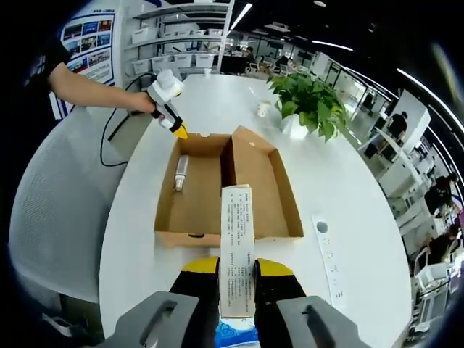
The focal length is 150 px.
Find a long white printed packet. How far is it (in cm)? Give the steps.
Location: (237, 239)
Edge pixels: (220, 251), (254, 251)
Size in the image = 254 - 220 = 34 px
Actual size: about 2.6 cm
Distance = focal length * actual size / size in the image = 150 * 2.6 / 34 = 11.5 cm
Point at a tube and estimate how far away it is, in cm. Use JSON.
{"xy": [180, 172], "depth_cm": 38.7}
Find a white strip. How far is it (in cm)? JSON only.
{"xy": [330, 257], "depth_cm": 33.7}
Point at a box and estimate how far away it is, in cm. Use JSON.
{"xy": [199, 210], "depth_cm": 36.3}
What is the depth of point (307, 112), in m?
0.491
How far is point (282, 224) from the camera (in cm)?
35.8
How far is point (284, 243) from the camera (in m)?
0.349
